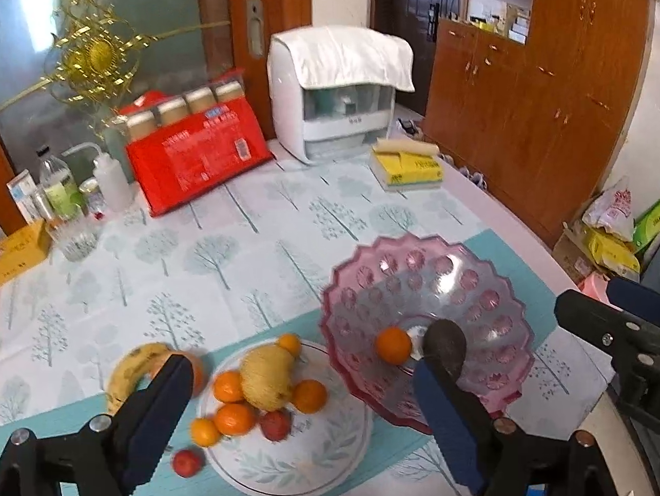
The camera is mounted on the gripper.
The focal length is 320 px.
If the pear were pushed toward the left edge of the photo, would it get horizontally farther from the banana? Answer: no
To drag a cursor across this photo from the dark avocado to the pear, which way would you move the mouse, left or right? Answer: left
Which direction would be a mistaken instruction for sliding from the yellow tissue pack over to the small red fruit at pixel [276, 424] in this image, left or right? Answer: right
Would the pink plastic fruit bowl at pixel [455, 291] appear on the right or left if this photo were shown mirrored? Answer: left
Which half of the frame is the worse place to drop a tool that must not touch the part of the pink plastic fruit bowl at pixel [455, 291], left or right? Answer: right
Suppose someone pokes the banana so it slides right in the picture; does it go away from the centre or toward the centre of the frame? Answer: toward the centre
